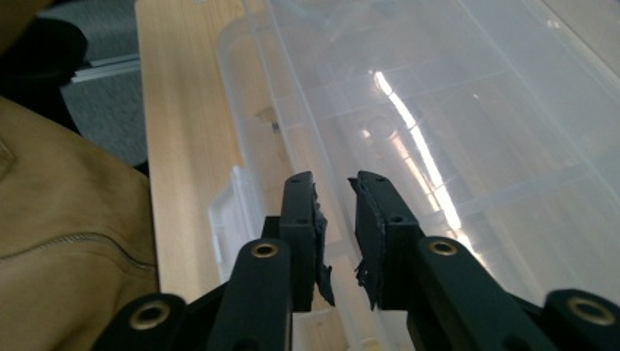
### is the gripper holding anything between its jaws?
no, nothing

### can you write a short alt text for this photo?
a black two-jaw gripper reaches over a clear plastic case on a light wooden table.

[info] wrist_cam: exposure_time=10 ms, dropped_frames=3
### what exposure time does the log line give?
the log gives an exposure time of 10 ms.

### Distance of the spot at pixel (164, 237) relative to the point seen at (66, 225)? Use cm. Number only.
7.0

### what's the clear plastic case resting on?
it's resting on a light wooden table.

### Which one is closer to the lens, the spot at pixel (69, 287) or the spot at pixel (306, 297), in this image?
spot at pixel (306, 297)

